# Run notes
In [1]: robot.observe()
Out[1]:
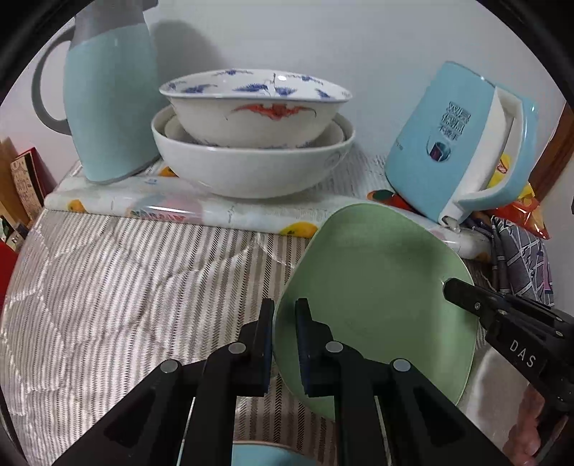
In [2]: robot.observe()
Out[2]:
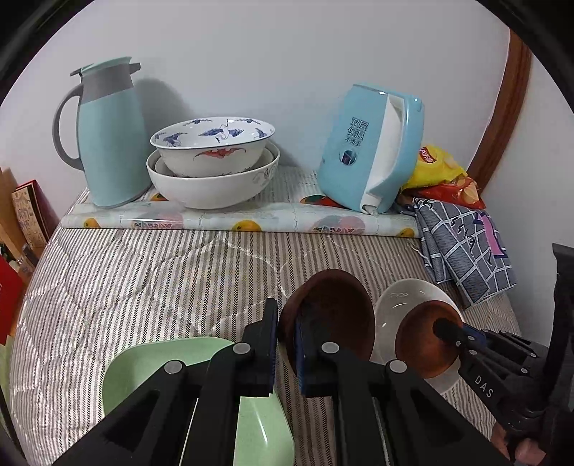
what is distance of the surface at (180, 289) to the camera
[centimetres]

Around 22.1 cm.

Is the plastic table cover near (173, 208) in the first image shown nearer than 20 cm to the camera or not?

Yes

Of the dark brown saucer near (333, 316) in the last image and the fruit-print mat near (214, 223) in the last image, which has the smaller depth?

I'd say the dark brown saucer.

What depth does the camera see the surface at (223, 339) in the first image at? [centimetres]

It's roughly 14.0 cm from the lens.

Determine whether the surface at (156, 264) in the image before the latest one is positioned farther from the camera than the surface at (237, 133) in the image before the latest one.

Yes

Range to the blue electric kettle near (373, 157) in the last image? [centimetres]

It's about 27.1 cm away.

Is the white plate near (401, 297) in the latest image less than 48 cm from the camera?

Yes

